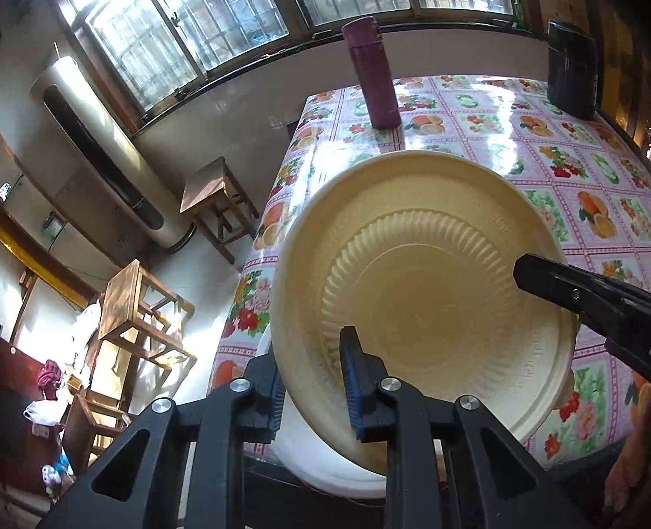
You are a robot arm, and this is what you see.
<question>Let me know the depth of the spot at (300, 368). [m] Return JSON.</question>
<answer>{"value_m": 0.09}</answer>
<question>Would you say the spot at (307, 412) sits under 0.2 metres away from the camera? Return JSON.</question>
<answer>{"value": true}</answer>
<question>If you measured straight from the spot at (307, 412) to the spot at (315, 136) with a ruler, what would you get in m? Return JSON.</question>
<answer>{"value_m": 0.51}</answer>
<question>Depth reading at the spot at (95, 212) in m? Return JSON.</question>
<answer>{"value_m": 1.30}</answer>
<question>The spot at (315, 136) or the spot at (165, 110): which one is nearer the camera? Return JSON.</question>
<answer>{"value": "spot at (315, 136)"}</answer>
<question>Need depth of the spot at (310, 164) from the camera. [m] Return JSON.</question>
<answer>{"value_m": 0.43}</answer>
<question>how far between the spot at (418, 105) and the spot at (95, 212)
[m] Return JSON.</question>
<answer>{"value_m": 1.98}</answer>
